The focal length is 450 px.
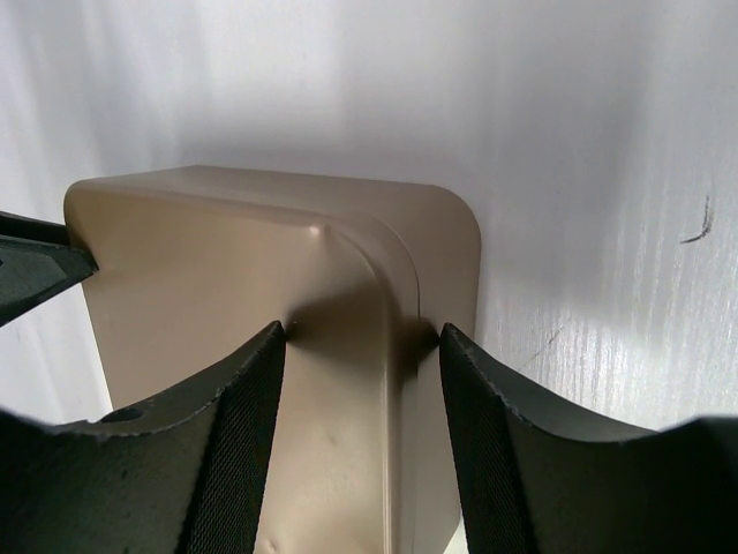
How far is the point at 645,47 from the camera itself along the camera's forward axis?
0.419 feet

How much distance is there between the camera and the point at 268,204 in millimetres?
146

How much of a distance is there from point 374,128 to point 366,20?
40 millimetres

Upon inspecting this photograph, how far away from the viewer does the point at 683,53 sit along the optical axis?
123 mm

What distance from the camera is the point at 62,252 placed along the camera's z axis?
20.4 centimetres

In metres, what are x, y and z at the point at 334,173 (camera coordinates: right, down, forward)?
(-0.016, -0.045, 0.200)

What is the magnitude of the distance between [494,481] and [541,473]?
26 millimetres

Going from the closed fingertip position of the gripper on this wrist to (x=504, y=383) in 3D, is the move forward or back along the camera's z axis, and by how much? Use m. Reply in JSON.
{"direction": "back", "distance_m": 0.056}

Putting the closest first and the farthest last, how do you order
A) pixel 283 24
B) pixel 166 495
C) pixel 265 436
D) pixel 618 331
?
pixel 166 495 → pixel 265 436 → pixel 618 331 → pixel 283 24

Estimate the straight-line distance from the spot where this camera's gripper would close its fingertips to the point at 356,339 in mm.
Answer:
15

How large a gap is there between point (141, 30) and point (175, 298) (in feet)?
0.525

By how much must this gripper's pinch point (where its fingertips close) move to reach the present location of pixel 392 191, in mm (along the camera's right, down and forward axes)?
(11, -50, 18)

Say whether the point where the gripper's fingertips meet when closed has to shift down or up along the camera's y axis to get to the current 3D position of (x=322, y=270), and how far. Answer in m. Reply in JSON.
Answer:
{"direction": "up", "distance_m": 0.020}

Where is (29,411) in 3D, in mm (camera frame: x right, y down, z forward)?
(-442, 175, 578)

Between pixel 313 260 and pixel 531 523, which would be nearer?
pixel 531 523

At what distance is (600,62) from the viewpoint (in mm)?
134

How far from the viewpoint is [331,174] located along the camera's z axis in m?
0.201

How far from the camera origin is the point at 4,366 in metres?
0.579

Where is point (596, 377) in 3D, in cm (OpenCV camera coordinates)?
(8.2, 3.7, 16.4)

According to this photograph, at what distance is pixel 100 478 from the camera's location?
0.168ft

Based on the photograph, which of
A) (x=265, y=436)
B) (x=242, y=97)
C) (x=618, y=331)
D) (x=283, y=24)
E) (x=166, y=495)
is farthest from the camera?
(x=242, y=97)

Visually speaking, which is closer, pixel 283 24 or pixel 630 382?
pixel 630 382

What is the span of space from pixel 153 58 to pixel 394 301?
0.693ft

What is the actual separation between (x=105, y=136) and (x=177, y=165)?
0.074 meters

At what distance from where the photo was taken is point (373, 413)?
0.138 m

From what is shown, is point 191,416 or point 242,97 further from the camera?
point 242,97
